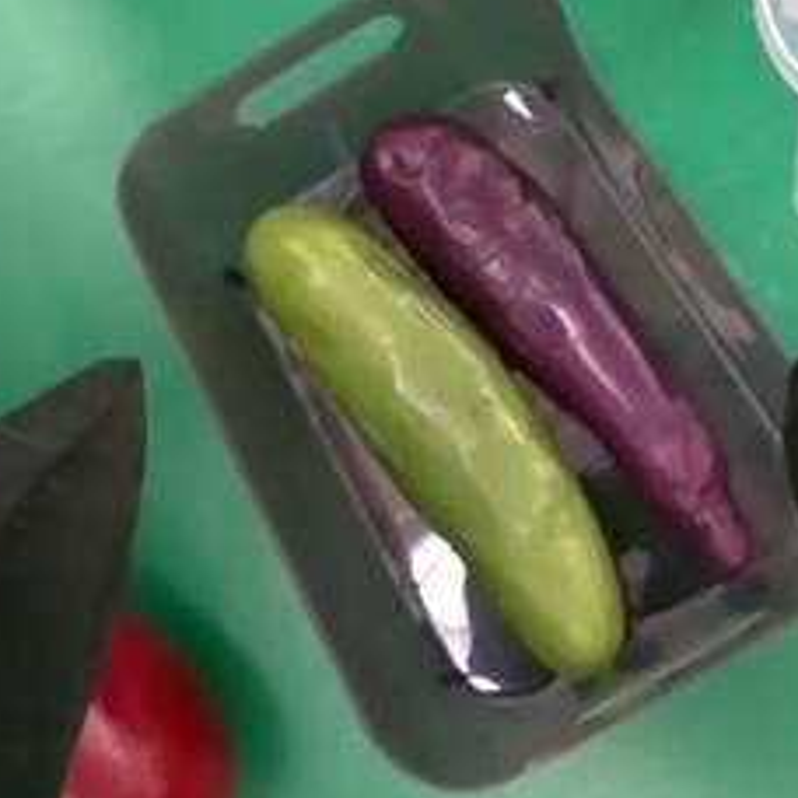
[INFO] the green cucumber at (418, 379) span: 15.9 centimeters.
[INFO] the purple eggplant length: 16.3 centimeters.
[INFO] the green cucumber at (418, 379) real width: 4.3 centimeters.
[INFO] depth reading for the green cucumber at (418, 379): 32.8 centimeters.
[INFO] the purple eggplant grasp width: 3.4 centimeters.
